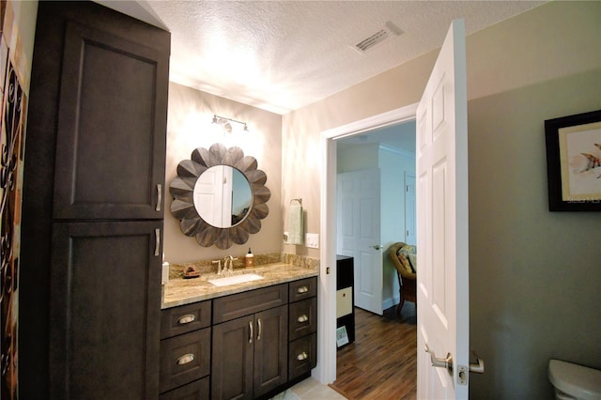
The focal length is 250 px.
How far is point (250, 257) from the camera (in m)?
2.326
